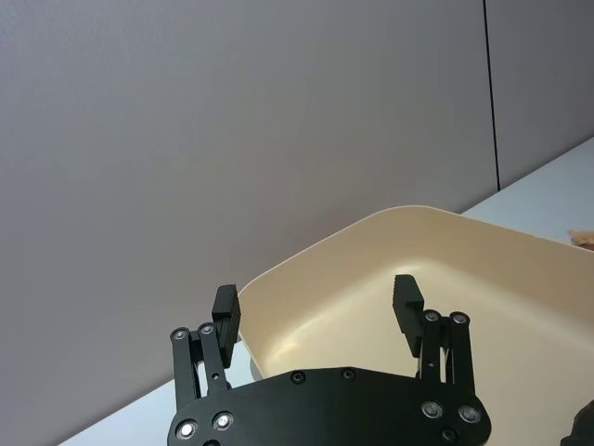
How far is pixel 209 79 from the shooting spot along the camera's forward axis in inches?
12.76

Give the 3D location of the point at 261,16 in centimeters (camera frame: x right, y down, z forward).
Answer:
(-3.2, -19.0, 33.1)

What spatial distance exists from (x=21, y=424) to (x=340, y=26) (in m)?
0.481

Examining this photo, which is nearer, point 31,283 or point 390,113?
point 31,283

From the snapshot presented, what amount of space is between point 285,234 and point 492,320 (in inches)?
8.73

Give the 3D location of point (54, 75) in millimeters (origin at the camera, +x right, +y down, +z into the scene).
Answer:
(-181, -112, 271)

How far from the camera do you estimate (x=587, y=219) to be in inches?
17.92

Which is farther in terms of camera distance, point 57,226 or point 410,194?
point 410,194

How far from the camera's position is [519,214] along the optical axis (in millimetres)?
496

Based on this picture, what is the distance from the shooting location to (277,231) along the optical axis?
1.317 feet

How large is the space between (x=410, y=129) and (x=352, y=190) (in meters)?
0.110

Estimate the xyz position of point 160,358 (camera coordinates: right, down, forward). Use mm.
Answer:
(-140, 137, 374)

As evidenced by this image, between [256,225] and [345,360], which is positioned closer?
[345,360]

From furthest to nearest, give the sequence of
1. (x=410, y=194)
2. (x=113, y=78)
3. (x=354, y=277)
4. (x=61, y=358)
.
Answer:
(x=410, y=194), (x=354, y=277), (x=61, y=358), (x=113, y=78)

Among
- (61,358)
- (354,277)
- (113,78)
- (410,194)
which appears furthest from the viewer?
(410,194)

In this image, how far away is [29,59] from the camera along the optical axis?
0.262m

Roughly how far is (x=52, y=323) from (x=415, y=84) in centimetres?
45.7

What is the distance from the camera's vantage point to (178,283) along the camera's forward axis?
362 mm

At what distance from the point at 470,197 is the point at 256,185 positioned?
0.346m

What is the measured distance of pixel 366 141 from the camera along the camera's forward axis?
16.77 inches

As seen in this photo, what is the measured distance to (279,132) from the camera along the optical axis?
37.0cm

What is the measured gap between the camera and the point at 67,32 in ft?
0.880

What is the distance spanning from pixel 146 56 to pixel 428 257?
1.155 ft
